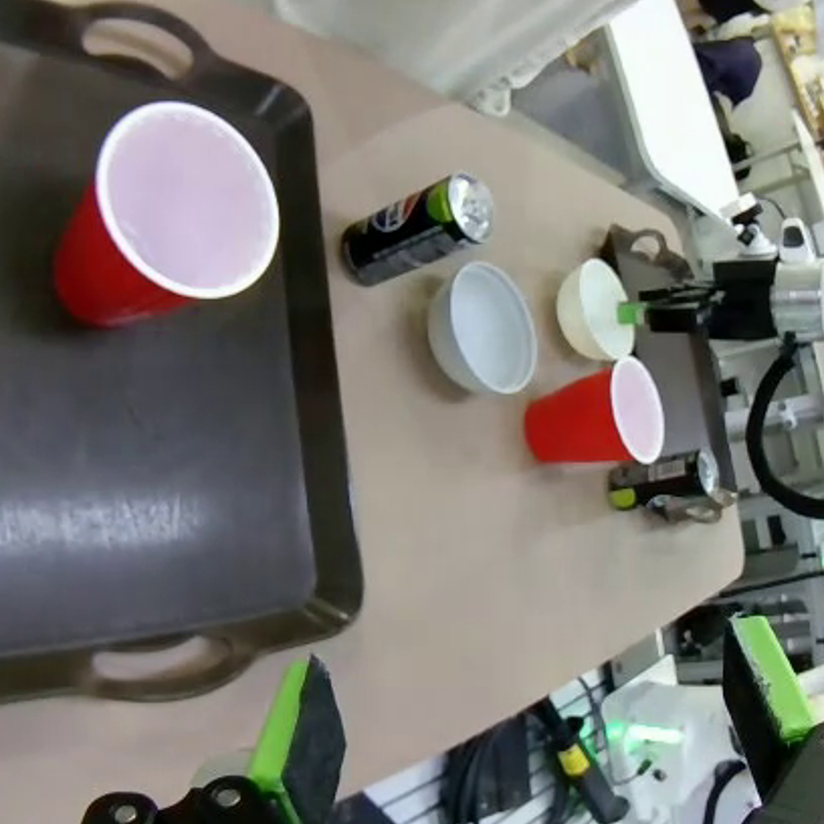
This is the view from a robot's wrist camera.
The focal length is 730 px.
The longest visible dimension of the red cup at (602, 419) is 0.126 metres.
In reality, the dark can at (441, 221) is 0.050 metres wide.
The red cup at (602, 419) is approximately 0.078 metres in width.
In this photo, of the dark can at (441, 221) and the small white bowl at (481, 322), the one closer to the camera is the dark can.
